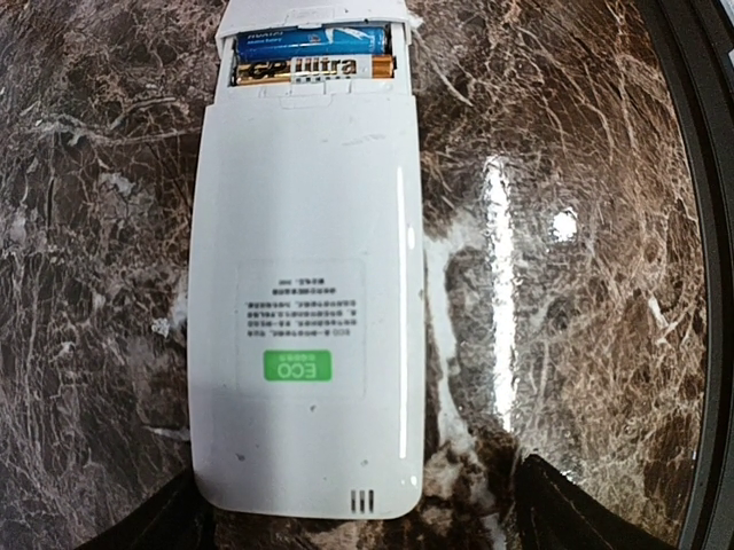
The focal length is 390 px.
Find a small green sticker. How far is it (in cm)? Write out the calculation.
Pixel: (283, 366)
Edges: (264, 366), (330, 366)
Span in the image = 330 - 264 = 66 px
Physical span ~ 1.5 cm
Distance = focal length * physical span / span in the image = 390 * 1.5 / 66 = 8.9 cm
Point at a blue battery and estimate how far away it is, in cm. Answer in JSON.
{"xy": [333, 40], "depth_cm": 9.4}
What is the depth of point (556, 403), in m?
0.10
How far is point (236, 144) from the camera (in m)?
0.09
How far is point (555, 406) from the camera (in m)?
0.10
